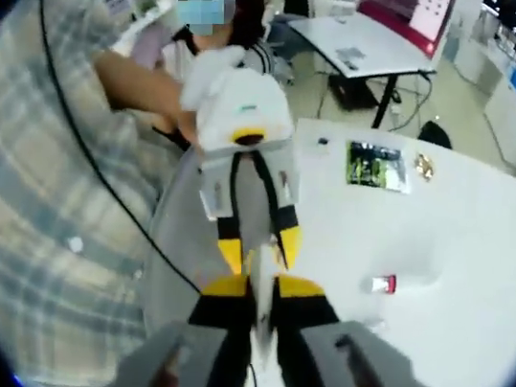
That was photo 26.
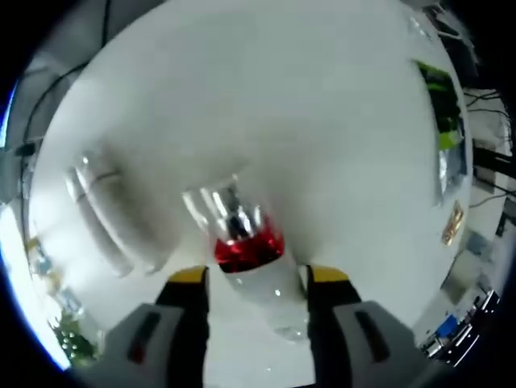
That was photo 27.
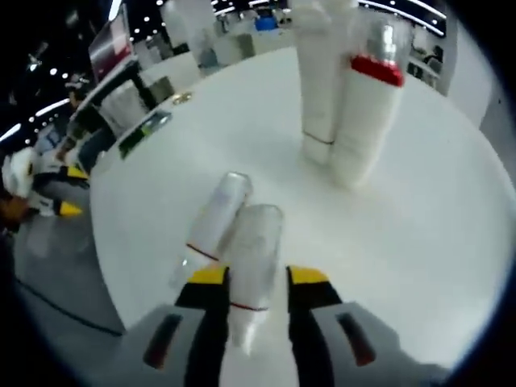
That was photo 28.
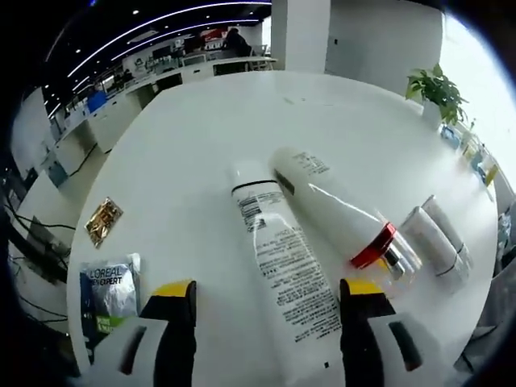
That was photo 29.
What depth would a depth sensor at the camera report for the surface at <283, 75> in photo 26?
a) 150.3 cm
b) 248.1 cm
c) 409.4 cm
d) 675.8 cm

a) 150.3 cm

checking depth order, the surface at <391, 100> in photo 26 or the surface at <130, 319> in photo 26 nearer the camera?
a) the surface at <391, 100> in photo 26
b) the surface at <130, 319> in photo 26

b) the surface at <130, 319> in photo 26

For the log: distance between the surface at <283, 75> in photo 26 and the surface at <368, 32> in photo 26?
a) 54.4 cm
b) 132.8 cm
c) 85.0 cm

b) 132.8 cm

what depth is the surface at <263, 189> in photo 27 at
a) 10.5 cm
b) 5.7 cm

a) 10.5 cm

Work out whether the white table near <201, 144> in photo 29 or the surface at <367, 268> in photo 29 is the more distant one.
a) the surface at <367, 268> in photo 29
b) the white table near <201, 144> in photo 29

b) the white table near <201, 144> in photo 29

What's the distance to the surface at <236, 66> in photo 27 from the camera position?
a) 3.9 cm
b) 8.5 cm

b) 8.5 cm

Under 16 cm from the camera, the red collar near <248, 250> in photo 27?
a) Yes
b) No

a) Yes

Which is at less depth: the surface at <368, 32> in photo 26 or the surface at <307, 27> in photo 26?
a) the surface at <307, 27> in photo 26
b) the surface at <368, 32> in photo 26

b) the surface at <368, 32> in photo 26

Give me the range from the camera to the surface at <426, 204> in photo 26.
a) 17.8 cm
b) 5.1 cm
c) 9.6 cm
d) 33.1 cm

d) 33.1 cm

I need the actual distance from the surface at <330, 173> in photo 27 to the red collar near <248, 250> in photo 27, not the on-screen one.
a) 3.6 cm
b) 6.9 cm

b) 6.9 cm

